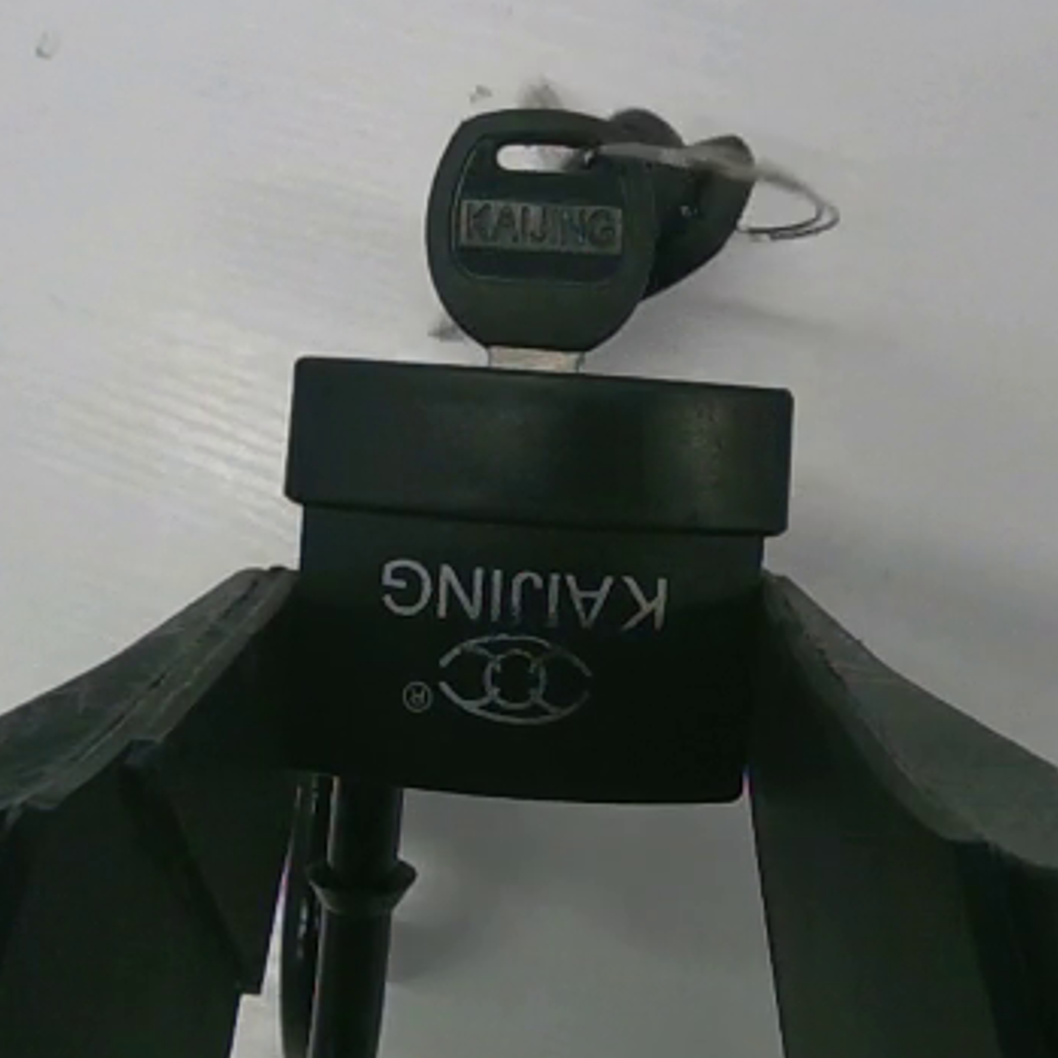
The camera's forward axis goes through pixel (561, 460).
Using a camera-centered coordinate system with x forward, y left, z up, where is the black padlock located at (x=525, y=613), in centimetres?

(12.8, 0.4, -1.6)

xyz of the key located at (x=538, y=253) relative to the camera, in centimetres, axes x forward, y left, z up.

(13.5, 0.3, 2.3)

